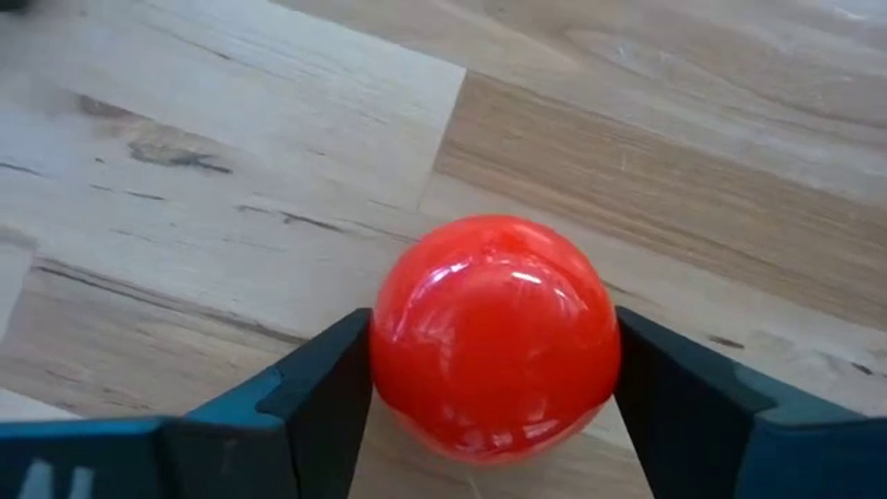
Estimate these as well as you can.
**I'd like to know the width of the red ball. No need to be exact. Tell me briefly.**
Measured across, the red ball comes to 5 centimeters.

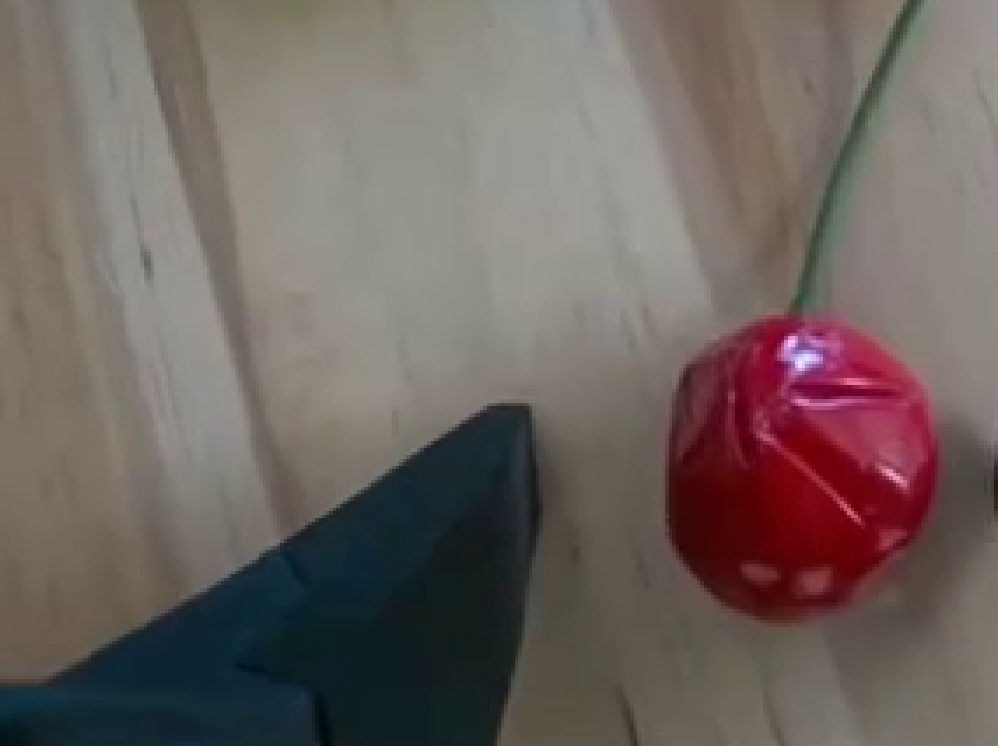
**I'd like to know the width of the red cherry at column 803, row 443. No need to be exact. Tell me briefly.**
Measured across, the red cherry at column 803, row 443 comes to 2 centimeters.

